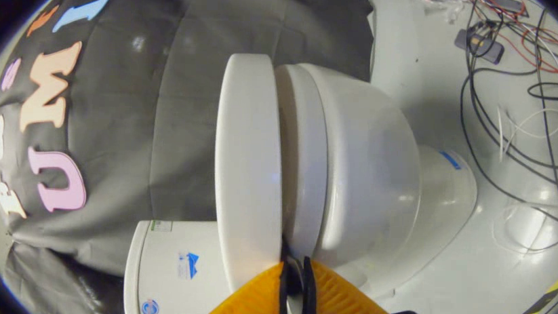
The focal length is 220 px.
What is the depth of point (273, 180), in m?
0.124
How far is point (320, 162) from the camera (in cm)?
14.0
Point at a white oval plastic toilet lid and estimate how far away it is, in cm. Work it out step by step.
Location: (258, 224)
Edges: (215, 172), (280, 171)
Apparent span = √((280 − 215)² + (172 − 171)²) = 65 px
Real span ≈ 3.7 cm
Depth = focal length × real span ÷ apparent span = 220 × 3.7 ÷ 65 = 12.5 cm
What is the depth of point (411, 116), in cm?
51.0
